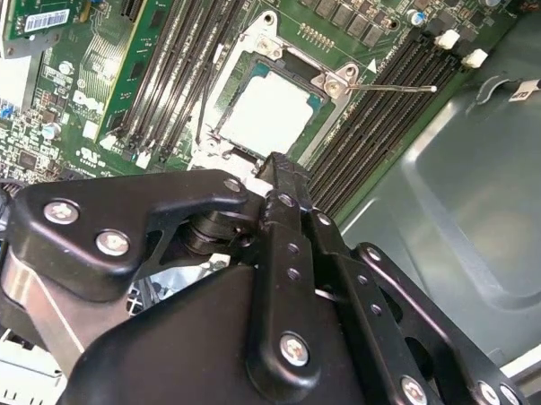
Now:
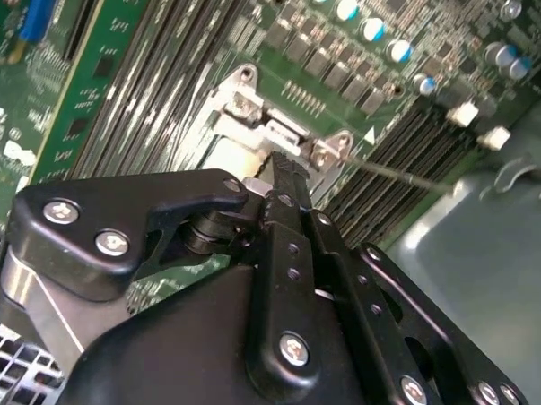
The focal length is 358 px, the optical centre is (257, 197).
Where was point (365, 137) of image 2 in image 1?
[368, 67]
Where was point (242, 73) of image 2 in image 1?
[265, 18]
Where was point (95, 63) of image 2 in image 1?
[152, 14]
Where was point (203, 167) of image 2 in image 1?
[235, 101]
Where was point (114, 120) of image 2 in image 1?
[162, 65]
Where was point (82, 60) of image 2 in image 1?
[145, 11]
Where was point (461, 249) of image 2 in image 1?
[450, 154]
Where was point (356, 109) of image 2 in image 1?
[360, 43]
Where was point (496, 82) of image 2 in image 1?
[477, 11]
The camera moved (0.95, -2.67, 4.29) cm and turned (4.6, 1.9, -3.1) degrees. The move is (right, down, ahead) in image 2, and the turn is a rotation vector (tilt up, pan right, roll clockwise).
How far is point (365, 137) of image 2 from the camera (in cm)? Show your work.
In image 1: (368, 67)
Lens distortion: small
With the camera's turn undone = (368, 67) rotated by (-4.6, -1.9, 3.1) degrees = (358, 105)
Shift in y = 105 − 137 = -32 px
Pixels from centre = 105 − 197 = -92 px
Depth = (focal length × move down − pixels from centre × move ahead) ÷ shift = (358 × (-2.67) − (-92) × 4.29) ÷ (-32) = (-955.86 − (-394.68)) ÷ (-32) = -561.18 ÷ (-32) = 17.5 cm
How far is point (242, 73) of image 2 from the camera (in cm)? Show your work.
In image 1: (265, 18)
Lens distortion: small
With the camera's turn undone = (265, 18) rotated by (-4.6, -1.9, 3.1) degrees = (262, 53)
Shift in x = 262 − 242 = 20 px
Pixels from centre = 262 − 257 = 5 px
Depth = (focal length × move right − pixels from centre × move ahead) ÷ shift = (358 × 0.95 − 5 × 4.29) ÷ 20 = (340.1 − 21.45) ÷ 20 = 318.65 ÷ 20 = 15.9 cm
